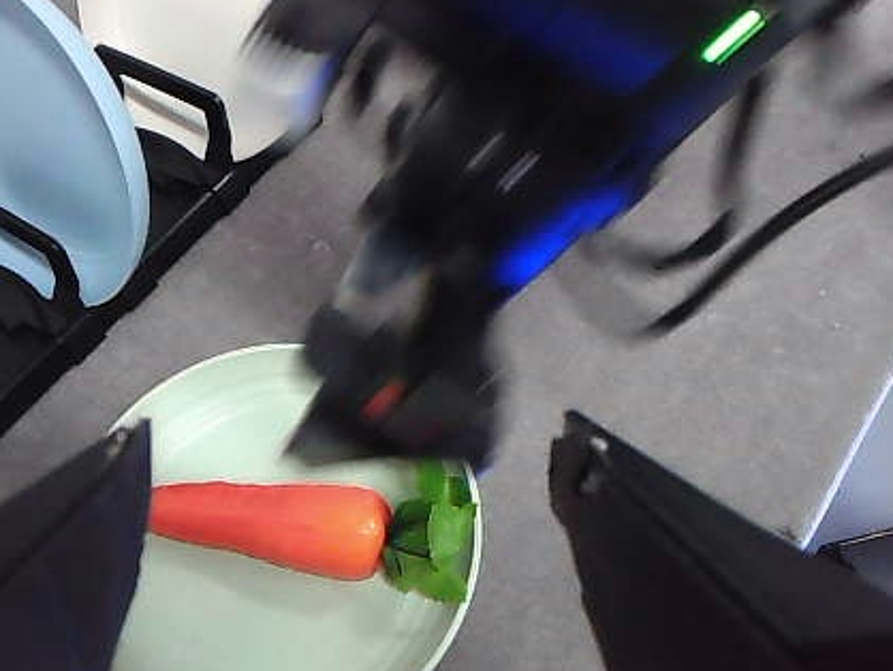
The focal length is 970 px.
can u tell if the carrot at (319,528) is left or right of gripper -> Left.
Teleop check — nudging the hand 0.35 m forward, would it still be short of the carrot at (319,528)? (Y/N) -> N.
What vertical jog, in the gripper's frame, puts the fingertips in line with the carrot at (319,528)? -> 0.205 m down.
